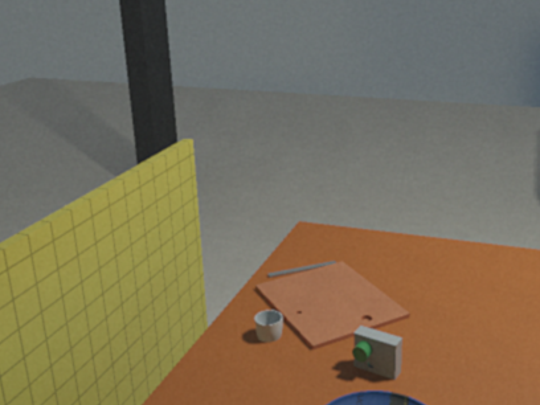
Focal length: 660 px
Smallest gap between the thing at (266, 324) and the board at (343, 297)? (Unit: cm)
About 1.9 cm
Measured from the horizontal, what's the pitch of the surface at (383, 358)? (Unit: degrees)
About 90 deg
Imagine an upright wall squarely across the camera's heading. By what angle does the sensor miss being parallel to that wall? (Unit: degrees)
About 22 deg
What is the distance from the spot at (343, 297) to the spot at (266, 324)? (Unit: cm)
About 16.5 cm
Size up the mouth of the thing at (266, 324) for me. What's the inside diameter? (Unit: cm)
About 3.8 cm
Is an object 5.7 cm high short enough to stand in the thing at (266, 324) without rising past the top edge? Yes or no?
No
